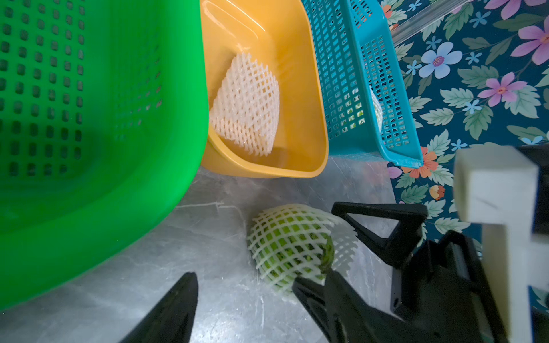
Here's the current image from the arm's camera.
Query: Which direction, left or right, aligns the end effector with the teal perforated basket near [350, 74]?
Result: right
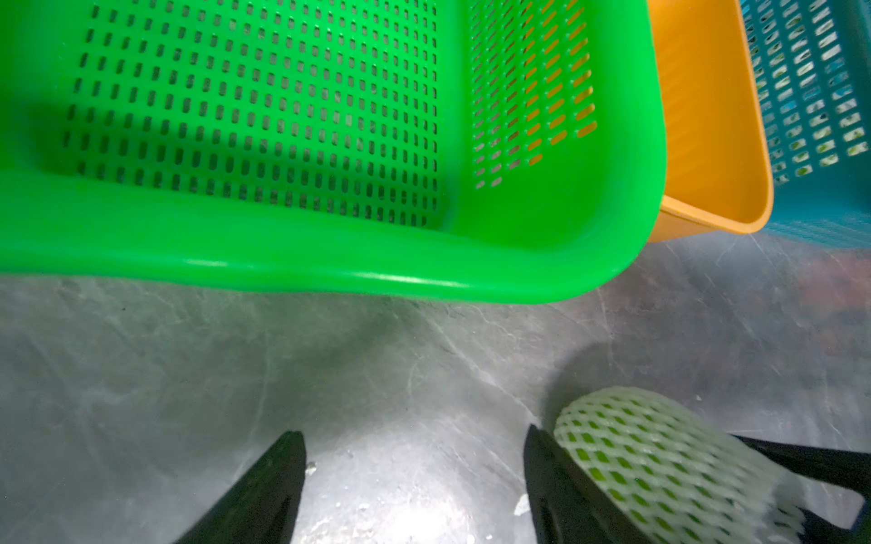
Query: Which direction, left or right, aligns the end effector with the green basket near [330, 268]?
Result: left
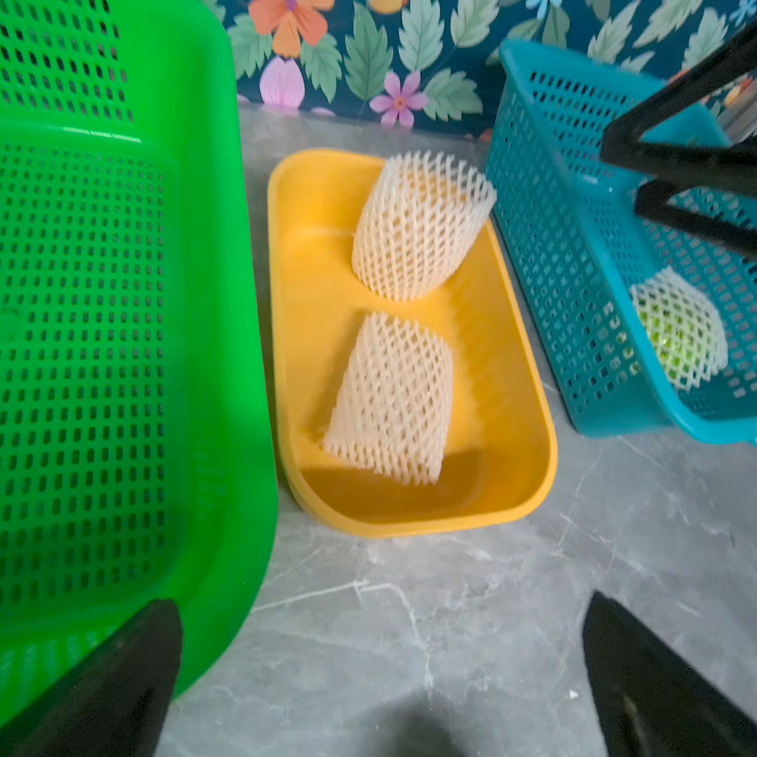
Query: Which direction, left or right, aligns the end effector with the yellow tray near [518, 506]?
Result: right
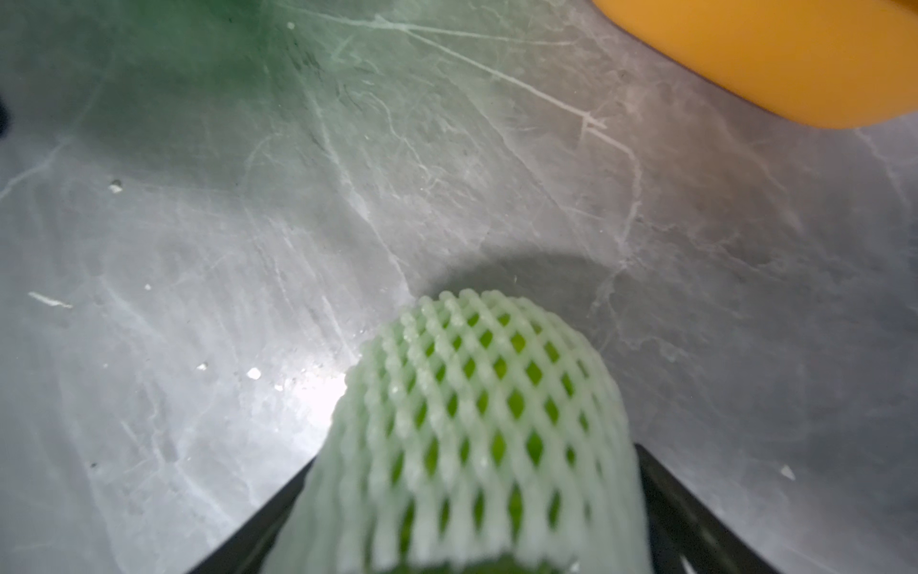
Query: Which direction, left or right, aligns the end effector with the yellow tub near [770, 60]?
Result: right
